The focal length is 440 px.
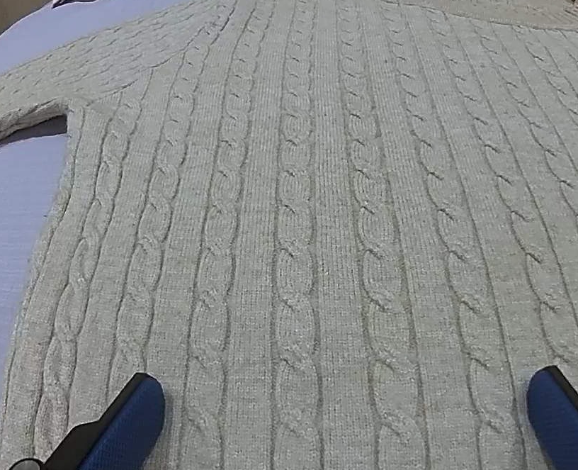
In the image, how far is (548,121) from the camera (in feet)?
0.583

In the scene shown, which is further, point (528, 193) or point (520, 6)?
point (520, 6)

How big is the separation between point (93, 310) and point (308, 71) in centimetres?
15.6

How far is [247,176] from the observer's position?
171 mm

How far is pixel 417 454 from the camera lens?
0.328ft

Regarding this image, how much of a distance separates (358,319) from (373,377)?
1.9 cm

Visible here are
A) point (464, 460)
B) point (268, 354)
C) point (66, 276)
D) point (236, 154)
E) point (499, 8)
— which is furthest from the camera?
point (499, 8)

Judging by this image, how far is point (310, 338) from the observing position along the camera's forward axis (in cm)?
12.5

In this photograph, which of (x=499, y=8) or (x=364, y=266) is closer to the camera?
(x=364, y=266)

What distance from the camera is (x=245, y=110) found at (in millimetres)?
200

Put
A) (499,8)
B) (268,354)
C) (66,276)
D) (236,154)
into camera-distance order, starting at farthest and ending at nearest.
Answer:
(499,8) → (236,154) → (66,276) → (268,354)

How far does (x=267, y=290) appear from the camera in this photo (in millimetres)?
137

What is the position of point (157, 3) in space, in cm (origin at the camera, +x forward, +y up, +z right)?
(32.4, 19.5, -11.6)

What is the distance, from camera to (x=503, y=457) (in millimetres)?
95

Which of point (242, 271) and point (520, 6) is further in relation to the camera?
point (520, 6)

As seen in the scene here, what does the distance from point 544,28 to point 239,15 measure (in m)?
0.212

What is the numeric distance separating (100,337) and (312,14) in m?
0.240

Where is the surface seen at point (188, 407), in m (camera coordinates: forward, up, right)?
(0.115, -0.048, -0.030)

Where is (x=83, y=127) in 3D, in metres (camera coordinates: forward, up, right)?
(0.196, 0.053, -0.102)

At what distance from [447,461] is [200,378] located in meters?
0.072

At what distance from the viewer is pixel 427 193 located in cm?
15.5

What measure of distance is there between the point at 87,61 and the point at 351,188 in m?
0.218

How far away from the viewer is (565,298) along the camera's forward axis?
0.395 feet
